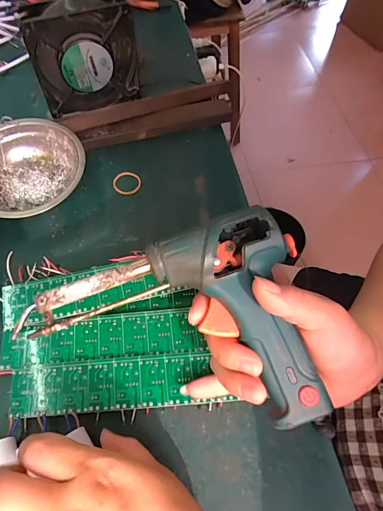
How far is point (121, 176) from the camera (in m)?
0.39
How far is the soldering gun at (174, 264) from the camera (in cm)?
24.9
